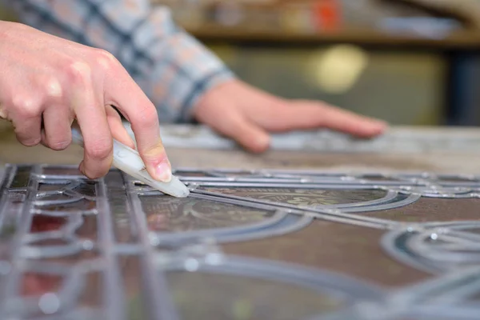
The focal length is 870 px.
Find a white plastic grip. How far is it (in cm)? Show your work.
Pixel: (138, 168)
Edges: (72, 130), (187, 196)
Apparent size = sqrt((187 - 72)**2 + (196 - 130)**2) = 133 px
Real size ~ 10.5 cm
Depth = focal length * real size / apparent size = 870 * 10.5 / 133 = 68.7 cm
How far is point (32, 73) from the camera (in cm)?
65.4
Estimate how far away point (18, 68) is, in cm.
65.6
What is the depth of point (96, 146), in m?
0.659
